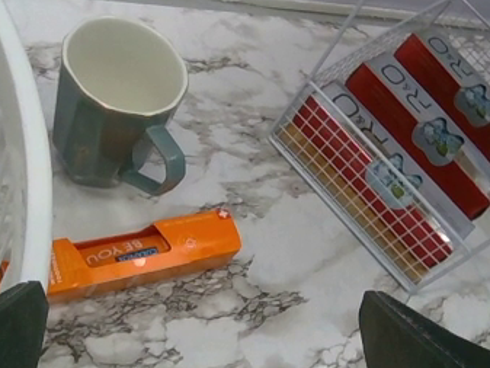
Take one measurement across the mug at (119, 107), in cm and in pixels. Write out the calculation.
Physical span ≈ 11.4 cm
Endpoints: (118, 181), (121, 19)
Span in pixels = √((121 - 118)² + (181 - 19)²) = 162 px
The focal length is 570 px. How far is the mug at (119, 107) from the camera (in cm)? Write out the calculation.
Depth = focal length · physical span / span in pixels = 570 · 11.4 / 162 = 40.1 cm
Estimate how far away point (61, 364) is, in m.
0.378
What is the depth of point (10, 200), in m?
0.288
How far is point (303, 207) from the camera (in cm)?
52.0
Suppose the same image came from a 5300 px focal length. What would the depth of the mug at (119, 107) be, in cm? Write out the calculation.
Depth = focal length · physical span / span in pixels = 5300 · 11.4 / 162 = 373.0 cm
